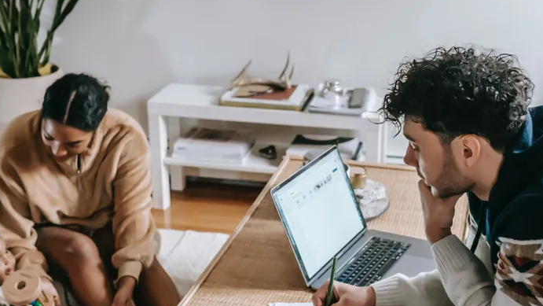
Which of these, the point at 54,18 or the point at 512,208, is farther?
the point at 54,18

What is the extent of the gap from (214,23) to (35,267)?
150cm

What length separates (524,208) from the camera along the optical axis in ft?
3.77

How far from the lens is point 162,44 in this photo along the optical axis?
3309mm

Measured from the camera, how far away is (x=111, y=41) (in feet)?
11.0

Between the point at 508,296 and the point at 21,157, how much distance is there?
138cm

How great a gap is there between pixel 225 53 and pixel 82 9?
0.65 meters

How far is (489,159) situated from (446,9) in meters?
1.87

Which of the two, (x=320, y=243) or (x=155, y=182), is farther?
(x=155, y=182)

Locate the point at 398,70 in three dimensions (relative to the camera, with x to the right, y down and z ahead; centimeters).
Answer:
(23, -15, 137)

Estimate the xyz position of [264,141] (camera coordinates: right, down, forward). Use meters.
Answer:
(-0.03, -0.05, 3.34)

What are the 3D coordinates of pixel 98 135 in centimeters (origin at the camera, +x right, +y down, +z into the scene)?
(-47, -5, 213)

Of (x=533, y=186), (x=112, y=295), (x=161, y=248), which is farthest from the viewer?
(x=161, y=248)

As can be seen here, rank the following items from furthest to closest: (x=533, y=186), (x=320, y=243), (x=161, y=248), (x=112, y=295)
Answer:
(x=161, y=248) → (x=112, y=295) → (x=320, y=243) → (x=533, y=186)

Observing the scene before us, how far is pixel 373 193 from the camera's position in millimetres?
2075

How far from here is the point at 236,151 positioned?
122 inches

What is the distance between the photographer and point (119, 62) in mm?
3380

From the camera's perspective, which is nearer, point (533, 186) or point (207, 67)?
point (533, 186)

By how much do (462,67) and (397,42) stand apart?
6.16 ft

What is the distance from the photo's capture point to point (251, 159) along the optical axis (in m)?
3.13

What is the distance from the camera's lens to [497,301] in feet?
4.04

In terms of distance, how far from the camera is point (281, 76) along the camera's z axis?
10.4ft

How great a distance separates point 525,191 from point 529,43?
196 centimetres
